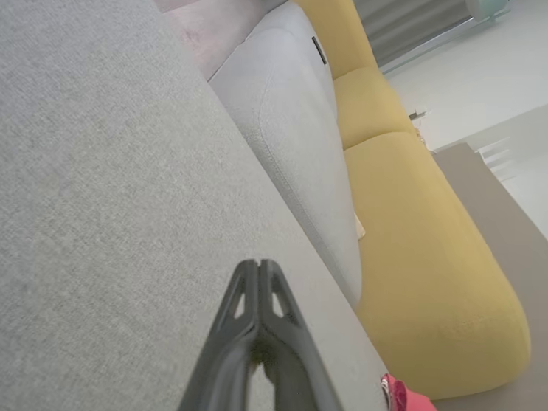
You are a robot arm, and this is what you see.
The distance between the lens and the spot at pixel 490,9 is two hundred eighty-seven centimetres.
The distance between the lens and the spot at pixel 170,57 is thirty-four centimetres.
The distance between the lens and the spot at pixel 375,126 is one hundred eighty-one centimetres.
The distance between the lens and the spot at pixel 164,302 is twenty centimetres.
